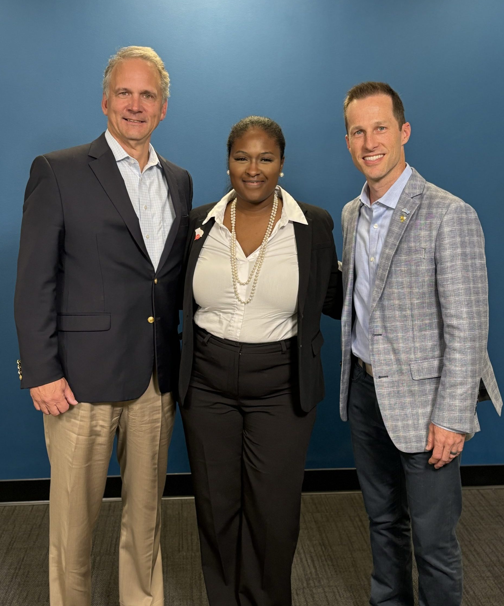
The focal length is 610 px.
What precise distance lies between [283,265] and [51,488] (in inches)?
44.1

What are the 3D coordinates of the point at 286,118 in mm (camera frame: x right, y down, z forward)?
(169, -916, 3016)

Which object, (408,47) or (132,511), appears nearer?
(132,511)

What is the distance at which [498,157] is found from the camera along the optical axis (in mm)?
3136

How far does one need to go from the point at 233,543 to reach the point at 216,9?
7.78 feet

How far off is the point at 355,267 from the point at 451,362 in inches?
18.2

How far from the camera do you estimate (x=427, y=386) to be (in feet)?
6.18

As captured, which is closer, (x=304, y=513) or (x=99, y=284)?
(x=99, y=284)

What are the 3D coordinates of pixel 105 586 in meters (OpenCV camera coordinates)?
(-0.61, 1.18, 2.52)

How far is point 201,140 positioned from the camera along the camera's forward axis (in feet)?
9.89

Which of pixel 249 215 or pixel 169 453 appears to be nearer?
pixel 249 215

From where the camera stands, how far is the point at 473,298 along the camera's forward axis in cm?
176

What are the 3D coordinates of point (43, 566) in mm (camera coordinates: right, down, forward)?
(-913, 1157, 2659)

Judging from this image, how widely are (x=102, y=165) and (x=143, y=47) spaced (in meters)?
0.48

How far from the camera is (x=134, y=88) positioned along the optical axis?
203cm

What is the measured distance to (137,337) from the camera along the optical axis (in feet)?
6.78

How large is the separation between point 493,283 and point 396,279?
5.35 feet

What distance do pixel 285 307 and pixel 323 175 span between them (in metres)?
1.30

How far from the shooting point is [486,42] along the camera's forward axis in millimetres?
3011

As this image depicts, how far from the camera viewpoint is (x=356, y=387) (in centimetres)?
212

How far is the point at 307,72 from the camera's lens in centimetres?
298
